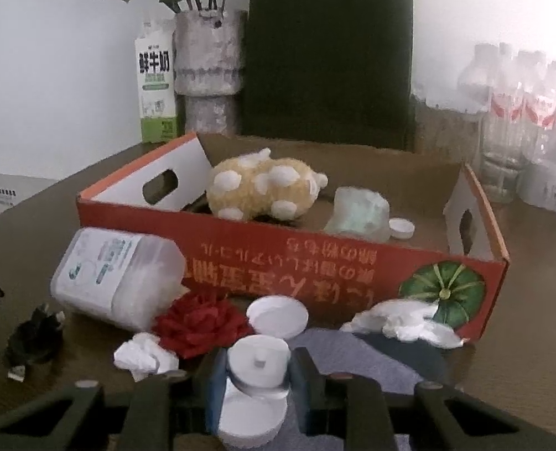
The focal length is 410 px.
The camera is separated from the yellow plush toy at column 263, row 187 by 36.2 cm.
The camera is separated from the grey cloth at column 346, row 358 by 22.0 cm.
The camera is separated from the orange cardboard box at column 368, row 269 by 26.3 cm.
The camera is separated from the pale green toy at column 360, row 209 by 34.7 cm.
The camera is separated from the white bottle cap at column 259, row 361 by 14.0 cm.
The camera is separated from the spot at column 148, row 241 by 27.2 cm.
